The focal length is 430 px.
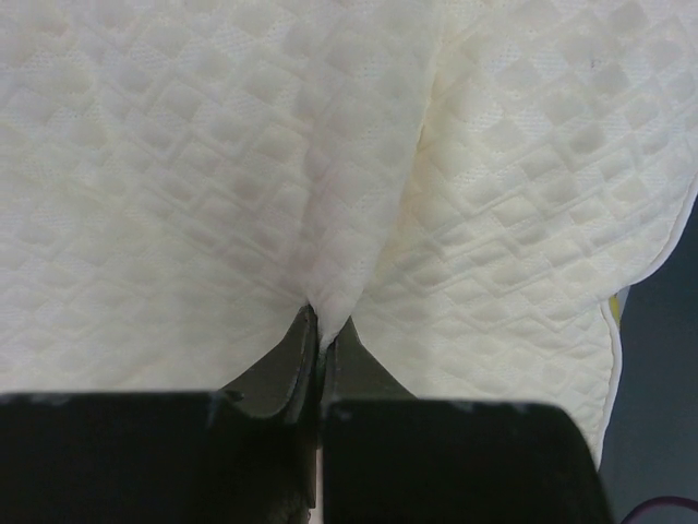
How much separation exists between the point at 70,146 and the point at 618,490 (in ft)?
1.583

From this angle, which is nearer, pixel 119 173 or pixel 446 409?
pixel 446 409

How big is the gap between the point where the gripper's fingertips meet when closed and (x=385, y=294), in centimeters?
2.5

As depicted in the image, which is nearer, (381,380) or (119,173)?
(381,380)

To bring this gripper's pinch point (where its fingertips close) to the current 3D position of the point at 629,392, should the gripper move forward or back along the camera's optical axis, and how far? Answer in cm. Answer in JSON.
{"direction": "forward", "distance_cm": 21.5}

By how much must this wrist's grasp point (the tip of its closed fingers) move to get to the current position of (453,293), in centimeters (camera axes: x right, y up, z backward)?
(4.6, 0.7, -1.7)

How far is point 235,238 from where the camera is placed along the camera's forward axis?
15.5 cm

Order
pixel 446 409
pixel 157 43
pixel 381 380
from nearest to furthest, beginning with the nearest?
pixel 446 409 → pixel 381 380 → pixel 157 43

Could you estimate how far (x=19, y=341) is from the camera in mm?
160

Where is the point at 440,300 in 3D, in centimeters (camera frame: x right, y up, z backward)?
(3.6, -1.3, -16.7)

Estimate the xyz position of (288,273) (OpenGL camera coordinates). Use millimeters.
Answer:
(-22, -2, -160)

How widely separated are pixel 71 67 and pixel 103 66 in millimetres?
11

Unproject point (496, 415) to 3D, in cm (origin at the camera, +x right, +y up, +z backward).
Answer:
(1.2, -1.2, -3.3)

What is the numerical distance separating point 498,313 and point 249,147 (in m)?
0.114

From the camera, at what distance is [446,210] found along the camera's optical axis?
152 mm

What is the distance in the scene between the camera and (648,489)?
0.396 m

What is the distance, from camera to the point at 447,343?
0.568ft

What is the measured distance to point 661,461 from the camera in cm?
39.1

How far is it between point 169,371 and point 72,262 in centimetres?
5.4

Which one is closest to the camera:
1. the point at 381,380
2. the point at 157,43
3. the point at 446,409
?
the point at 446,409

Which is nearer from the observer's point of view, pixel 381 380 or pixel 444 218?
pixel 381 380

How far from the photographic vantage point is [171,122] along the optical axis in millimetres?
142

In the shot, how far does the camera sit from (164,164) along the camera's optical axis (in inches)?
5.78

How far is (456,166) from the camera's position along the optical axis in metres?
0.148

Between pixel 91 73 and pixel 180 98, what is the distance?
3.2 cm

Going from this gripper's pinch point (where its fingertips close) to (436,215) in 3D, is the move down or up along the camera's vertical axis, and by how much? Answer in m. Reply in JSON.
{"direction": "up", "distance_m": 0.035}
